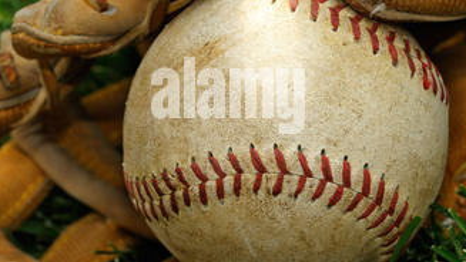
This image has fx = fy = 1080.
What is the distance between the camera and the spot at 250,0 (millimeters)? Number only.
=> 252
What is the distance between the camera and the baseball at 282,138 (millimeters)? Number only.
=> 237
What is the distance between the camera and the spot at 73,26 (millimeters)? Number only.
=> 263
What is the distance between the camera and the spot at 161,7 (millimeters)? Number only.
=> 271
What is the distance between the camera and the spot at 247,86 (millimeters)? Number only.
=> 240
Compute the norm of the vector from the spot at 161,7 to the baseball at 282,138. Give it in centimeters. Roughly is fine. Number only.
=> 5
